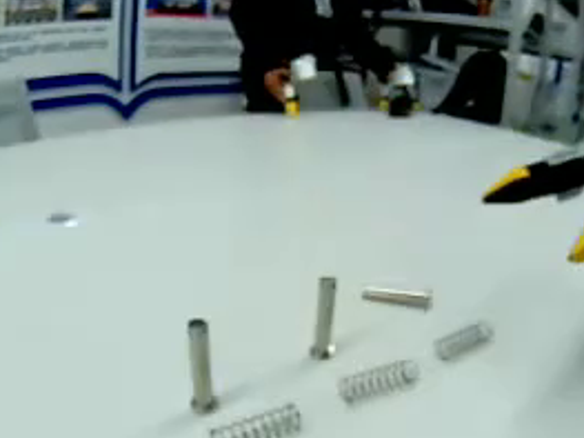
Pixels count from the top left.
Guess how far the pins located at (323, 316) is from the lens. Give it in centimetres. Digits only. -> 30.2
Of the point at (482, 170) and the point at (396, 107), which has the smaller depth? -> point at (482, 170)
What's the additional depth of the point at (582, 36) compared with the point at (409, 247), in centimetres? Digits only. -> 223.5
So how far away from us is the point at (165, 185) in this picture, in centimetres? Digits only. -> 67.6
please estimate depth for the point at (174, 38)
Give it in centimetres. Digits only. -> 229.9
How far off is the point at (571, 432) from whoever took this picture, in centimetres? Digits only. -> 23.7
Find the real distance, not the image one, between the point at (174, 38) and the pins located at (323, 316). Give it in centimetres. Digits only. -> 232.9
